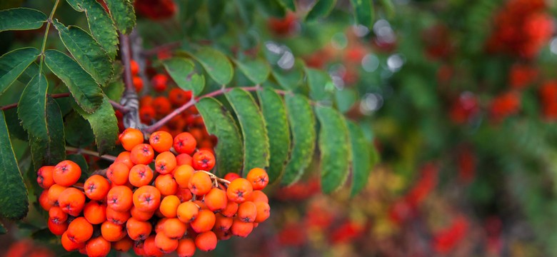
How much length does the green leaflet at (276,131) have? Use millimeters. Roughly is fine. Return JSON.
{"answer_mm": 37}
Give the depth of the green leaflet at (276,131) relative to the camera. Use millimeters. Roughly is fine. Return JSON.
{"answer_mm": 253}
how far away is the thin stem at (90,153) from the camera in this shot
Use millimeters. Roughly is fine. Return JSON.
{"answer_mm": 229}
